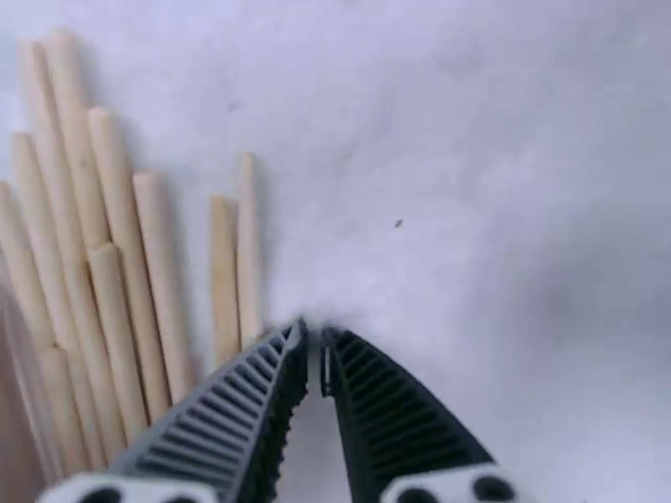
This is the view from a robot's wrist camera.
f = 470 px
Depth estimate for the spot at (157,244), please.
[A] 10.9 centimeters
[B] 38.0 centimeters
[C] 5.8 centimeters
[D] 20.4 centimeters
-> A
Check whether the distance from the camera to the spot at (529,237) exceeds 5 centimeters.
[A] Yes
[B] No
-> A
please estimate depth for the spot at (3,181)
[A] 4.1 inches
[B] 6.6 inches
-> A
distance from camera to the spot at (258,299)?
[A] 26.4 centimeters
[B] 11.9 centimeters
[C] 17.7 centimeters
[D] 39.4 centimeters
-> B
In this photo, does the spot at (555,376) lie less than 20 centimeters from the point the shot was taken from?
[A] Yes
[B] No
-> A
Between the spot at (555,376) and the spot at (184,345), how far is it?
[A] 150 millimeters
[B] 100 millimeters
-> B
